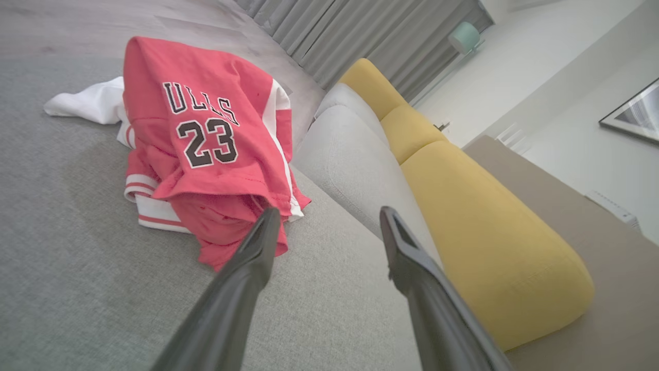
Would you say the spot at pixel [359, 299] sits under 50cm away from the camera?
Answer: Yes
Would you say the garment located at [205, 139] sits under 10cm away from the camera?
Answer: No
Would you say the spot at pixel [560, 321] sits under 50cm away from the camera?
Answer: No
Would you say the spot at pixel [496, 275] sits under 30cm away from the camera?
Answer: No
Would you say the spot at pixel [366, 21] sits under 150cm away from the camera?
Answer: No
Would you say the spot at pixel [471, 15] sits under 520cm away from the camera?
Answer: Yes
